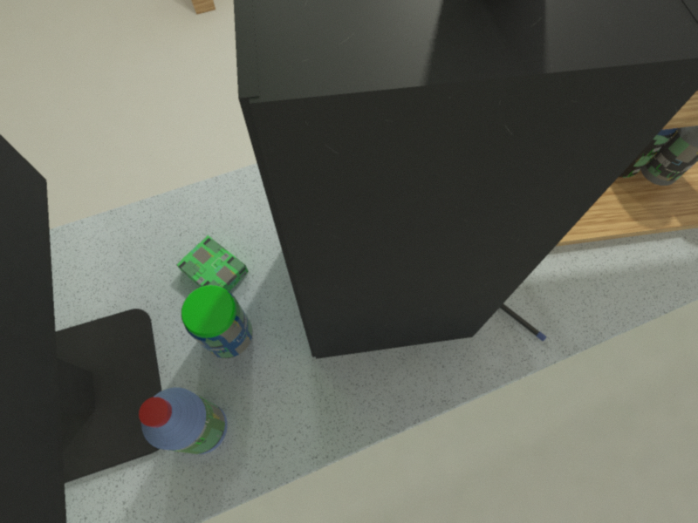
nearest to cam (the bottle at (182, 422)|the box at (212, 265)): bottle
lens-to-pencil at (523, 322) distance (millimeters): 701
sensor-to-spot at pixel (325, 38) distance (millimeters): 234
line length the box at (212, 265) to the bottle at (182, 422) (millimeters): 278
